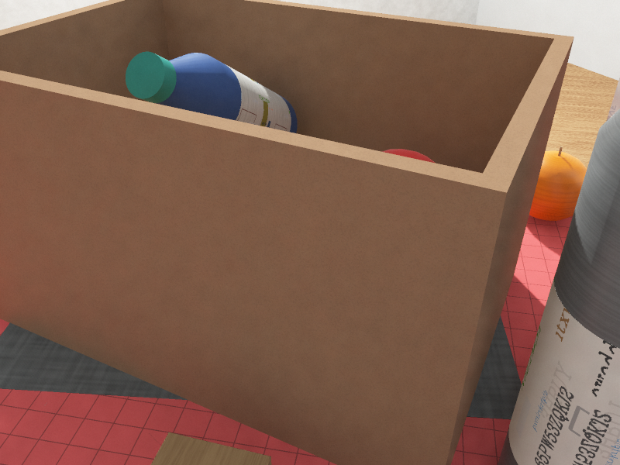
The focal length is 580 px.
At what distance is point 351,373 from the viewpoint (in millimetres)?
330

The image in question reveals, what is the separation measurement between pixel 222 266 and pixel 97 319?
5.68 inches

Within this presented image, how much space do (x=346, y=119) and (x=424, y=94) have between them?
0.256 ft

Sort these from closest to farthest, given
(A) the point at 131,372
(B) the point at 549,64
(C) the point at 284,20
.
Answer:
1. (B) the point at 549,64
2. (A) the point at 131,372
3. (C) the point at 284,20

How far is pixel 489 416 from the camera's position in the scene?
1.353ft

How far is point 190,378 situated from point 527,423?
22.0 cm

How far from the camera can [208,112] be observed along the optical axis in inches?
16.02

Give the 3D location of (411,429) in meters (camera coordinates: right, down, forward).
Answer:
(0.058, 0.111, 0.330)

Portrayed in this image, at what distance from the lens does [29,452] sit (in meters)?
0.385

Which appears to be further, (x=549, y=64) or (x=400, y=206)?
(x=549, y=64)

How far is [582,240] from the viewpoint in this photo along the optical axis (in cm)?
25.8

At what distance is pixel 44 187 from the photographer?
1.222ft

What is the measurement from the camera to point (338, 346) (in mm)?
323

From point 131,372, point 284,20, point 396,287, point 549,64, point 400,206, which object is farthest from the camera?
point 284,20

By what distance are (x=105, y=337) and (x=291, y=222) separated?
215mm

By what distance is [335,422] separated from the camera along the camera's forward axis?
1.176 ft

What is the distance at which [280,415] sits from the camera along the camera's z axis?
380 millimetres

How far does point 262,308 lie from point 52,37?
0.290m

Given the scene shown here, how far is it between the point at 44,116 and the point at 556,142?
2.476m

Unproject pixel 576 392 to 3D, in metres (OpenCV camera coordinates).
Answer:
(0.127, 0.076, 0.279)

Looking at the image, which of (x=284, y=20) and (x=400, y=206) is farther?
(x=284, y=20)

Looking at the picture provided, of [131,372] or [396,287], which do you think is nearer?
[396,287]

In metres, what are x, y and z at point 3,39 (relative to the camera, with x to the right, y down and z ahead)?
(-0.221, -0.139, 0.421)
